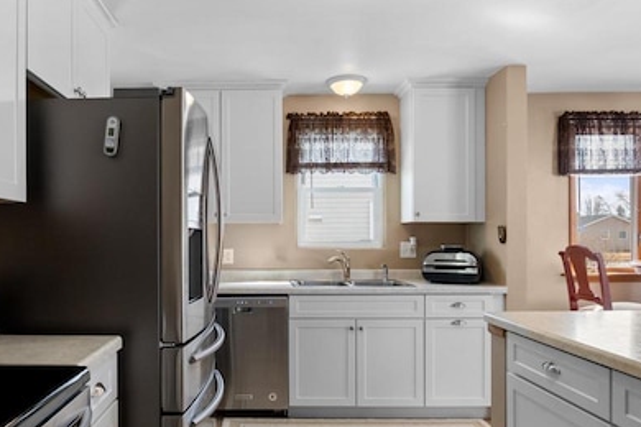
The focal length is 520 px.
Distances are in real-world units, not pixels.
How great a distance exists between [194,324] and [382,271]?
2502 millimetres

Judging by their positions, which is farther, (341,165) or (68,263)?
(341,165)

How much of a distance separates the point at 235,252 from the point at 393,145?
1.50 metres

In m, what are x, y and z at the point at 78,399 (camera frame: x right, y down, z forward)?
(-0.59, 0.45, 1.16)

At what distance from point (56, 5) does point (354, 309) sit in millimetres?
2441

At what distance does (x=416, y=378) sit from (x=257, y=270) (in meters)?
1.42

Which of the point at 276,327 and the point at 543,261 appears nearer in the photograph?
the point at 276,327

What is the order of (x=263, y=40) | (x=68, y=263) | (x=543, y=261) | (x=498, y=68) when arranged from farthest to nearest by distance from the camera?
(x=543, y=261), (x=498, y=68), (x=263, y=40), (x=68, y=263)

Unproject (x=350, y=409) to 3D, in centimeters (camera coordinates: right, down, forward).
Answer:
(19, 132, 344)

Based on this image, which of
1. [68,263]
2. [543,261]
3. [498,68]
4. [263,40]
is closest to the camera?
[68,263]

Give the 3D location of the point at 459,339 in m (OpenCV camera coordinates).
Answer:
(0.90, 0.84, 3.55)

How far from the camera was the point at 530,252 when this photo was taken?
4.50 meters

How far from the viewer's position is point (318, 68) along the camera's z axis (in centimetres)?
361

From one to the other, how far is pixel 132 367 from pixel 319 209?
2722 millimetres

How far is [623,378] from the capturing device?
1.47 m

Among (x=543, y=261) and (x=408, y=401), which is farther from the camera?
(x=543, y=261)

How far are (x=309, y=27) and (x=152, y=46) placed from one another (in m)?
0.97

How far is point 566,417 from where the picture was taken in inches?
67.0

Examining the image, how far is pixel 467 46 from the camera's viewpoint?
11.0 feet

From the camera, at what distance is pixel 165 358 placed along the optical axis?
165cm

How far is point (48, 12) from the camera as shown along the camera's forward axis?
1.85 metres

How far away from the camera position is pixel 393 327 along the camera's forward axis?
3485mm

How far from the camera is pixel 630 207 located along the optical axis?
4.70 meters
